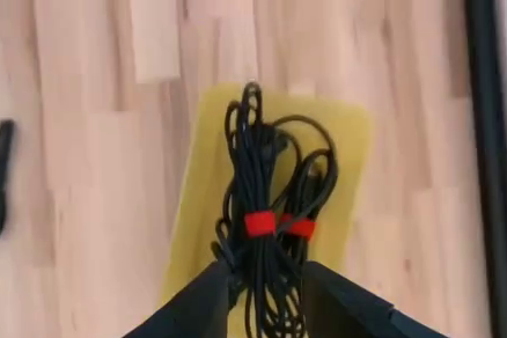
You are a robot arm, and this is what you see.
Q1. Please report the left/right offset of the yellow tray at pixel [346, 138] from the gripper.
(1) right 0.091 meters (2) left 0.091 meters
A1. 1

Q2. What is the depth gap between the gripper fingertips and the yellow tray at pixel [346, 138], along the approach direction only?
(1) 0.242 meters (2) 0.126 meters (3) 0.465 meters
A2. 1

